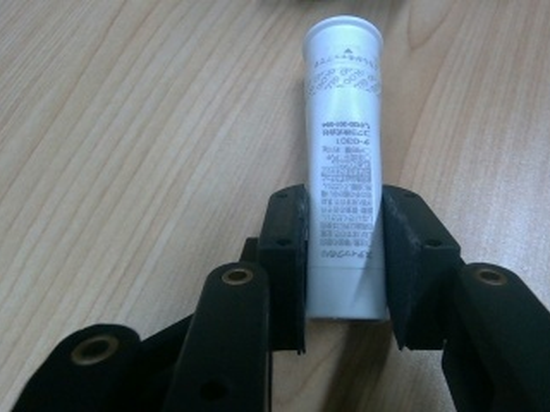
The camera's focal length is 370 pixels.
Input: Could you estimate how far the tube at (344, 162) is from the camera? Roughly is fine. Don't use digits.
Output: four inches
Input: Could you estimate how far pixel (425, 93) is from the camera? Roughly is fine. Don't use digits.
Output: five inches
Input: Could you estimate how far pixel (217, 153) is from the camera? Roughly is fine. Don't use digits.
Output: five inches
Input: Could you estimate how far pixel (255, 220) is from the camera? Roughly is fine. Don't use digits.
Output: five inches
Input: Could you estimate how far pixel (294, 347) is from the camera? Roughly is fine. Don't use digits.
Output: three inches
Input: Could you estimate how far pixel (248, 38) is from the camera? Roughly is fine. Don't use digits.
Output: six inches
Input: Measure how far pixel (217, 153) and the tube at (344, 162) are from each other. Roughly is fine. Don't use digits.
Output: two inches
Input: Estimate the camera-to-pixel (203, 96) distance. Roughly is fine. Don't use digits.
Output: six inches
